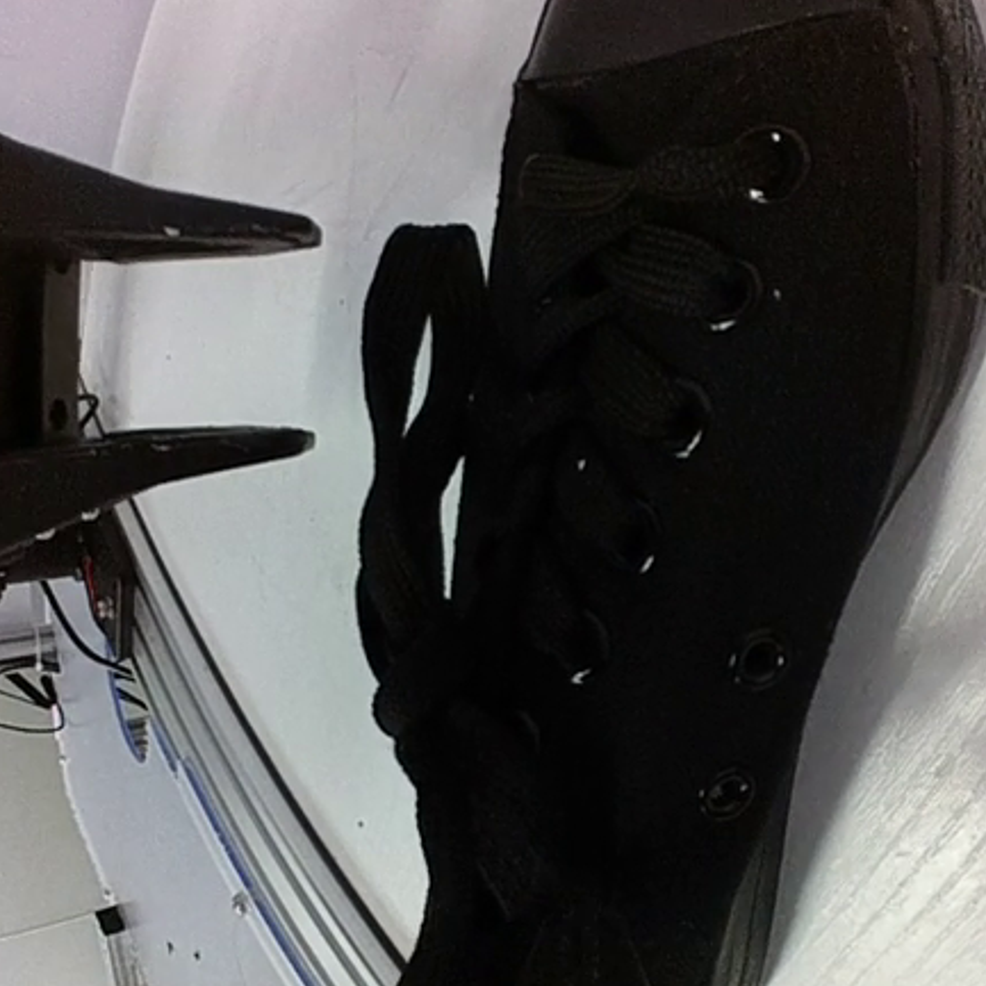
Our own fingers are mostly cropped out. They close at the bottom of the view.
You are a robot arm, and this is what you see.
Query: how much left or right till im lined up with the shoe near 697,372
Result: 0.011 meters right
Query: How far must the end effector move forward until its tips are level with the shoe near 697,372?
Result: Approximately 0.031 meters
Query: Is the shoe near 697,372 higher or lower than the gripper's aim point in the wrist camera, and by what distance?
Result: 0.065 meters up
